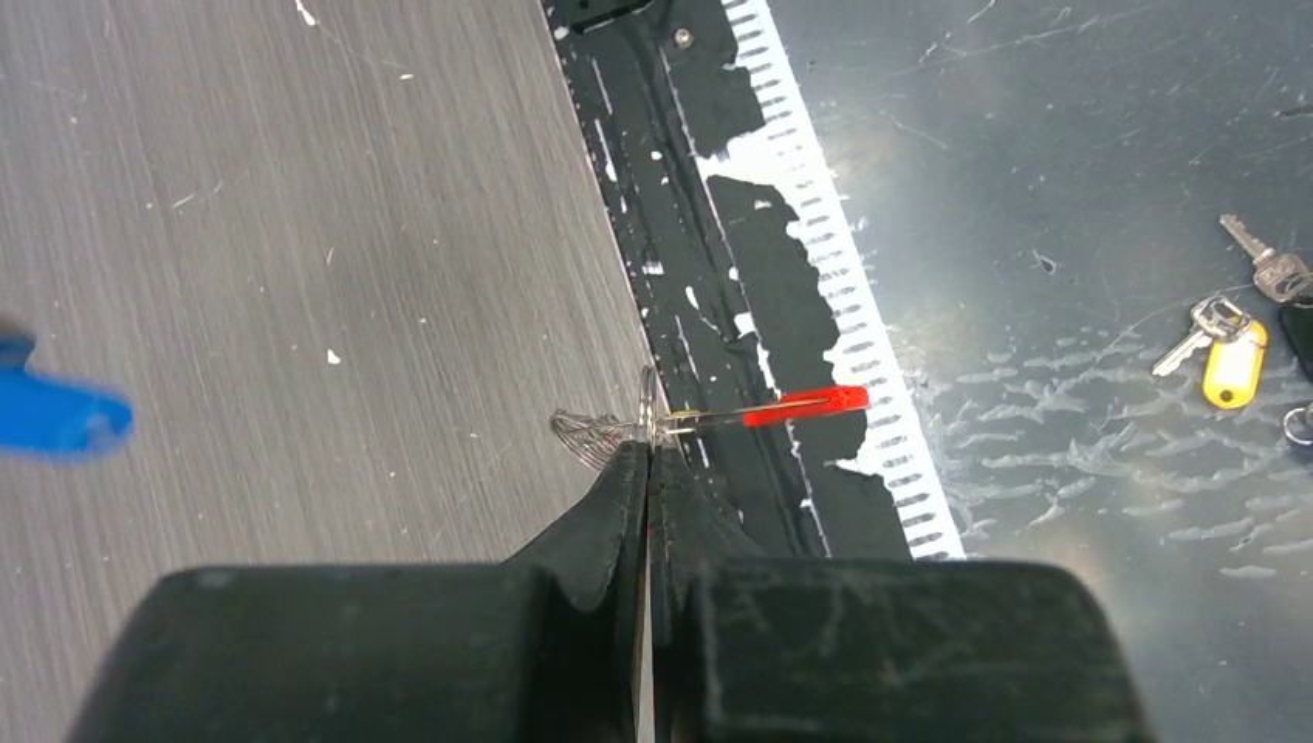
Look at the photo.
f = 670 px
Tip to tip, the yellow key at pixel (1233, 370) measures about 3.8 centimeters.
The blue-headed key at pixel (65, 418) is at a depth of 16.4 centimeters.
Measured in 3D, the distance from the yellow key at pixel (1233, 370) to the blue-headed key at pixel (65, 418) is 47.8 centimeters.
